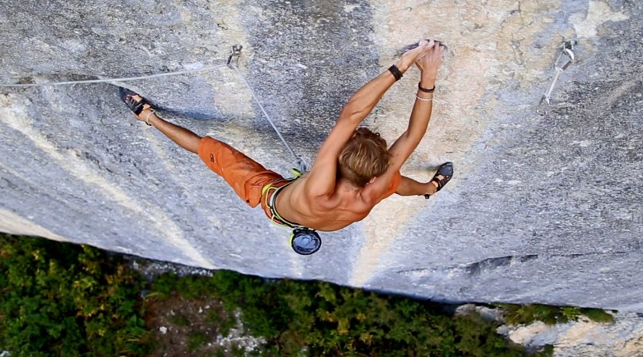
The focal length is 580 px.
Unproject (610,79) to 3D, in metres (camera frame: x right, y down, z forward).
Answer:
(0.93, -0.32, 1.84)

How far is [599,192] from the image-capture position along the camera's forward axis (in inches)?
97.2

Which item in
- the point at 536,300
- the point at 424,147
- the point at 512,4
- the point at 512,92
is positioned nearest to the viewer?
the point at 512,4

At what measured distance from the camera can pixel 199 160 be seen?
9.35ft

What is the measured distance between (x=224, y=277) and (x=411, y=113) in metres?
3.22

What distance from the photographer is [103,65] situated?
2.20m

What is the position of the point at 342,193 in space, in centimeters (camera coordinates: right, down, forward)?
(7, 5, 198)

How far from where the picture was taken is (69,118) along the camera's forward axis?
2642 mm

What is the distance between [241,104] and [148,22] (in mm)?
524

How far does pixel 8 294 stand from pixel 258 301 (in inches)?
81.7

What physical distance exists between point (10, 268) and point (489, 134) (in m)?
4.23

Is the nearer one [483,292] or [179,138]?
[179,138]

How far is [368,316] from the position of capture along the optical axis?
4.64 metres

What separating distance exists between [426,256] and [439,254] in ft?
0.32

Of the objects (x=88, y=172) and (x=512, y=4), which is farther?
(x=88, y=172)

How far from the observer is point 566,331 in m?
4.12

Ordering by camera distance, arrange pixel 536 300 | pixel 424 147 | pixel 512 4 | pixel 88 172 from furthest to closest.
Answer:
pixel 536 300 > pixel 88 172 > pixel 424 147 > pixel 512 4

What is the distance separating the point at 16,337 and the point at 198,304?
144 cm

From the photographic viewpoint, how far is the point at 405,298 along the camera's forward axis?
461cm

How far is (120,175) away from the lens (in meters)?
3.17

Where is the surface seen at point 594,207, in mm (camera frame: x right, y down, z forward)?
(1230, 131, 2596)

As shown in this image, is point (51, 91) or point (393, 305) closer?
point (51, 91)

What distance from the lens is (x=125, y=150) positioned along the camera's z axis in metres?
2.89
